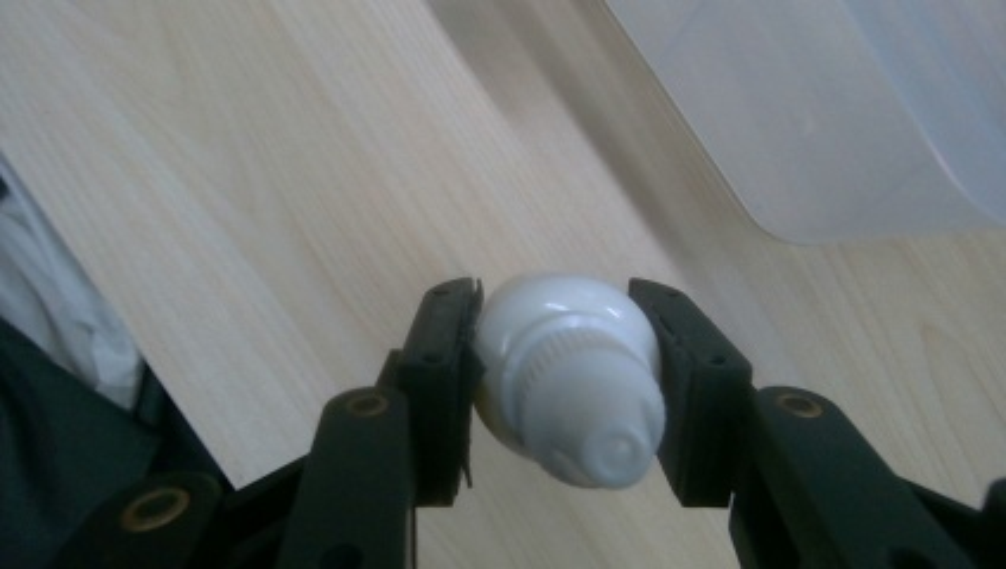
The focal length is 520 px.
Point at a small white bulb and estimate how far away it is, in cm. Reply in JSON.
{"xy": [570, 375], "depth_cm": 7.0}
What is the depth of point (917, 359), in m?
0.204
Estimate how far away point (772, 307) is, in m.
0.201
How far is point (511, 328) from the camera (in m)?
0.084
